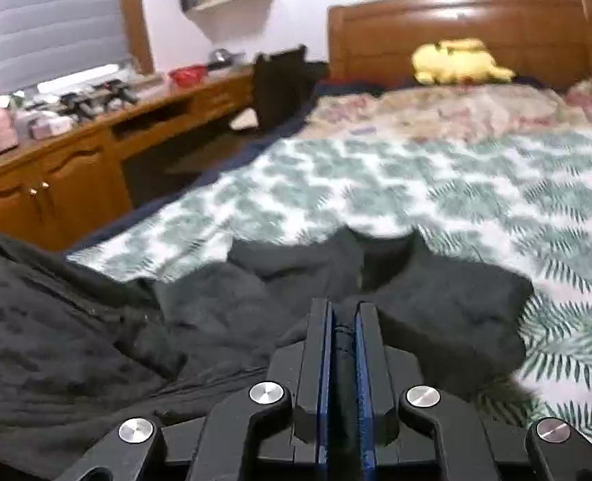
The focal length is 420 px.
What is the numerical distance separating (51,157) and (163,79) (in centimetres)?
106.7

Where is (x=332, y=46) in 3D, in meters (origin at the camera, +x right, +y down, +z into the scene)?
(0.182, -1.051, 2.122)

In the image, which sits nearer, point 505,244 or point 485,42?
point 505,244

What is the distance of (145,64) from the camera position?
2.110 m

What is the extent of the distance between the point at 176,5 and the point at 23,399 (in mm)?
2617

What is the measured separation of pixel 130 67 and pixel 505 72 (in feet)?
6.321

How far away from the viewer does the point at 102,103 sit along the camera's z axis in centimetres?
177.8

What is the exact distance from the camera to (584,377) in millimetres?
355

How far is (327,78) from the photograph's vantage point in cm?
214.4

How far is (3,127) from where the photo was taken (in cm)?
131.4

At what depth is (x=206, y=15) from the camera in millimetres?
2396

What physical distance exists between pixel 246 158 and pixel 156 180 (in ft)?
1.997

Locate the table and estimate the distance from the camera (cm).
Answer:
(63, 158), 135.6 cm

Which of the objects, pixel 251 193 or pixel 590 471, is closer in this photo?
pixel 590 471

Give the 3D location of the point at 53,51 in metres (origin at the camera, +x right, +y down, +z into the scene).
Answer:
(-1.210, -0.876, 1.665)

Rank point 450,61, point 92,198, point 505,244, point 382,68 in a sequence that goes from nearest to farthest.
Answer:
point 505,244 < point 92,198 < point 450,61 < point 382,68

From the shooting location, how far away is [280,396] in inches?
2.89

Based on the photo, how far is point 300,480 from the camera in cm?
6.4
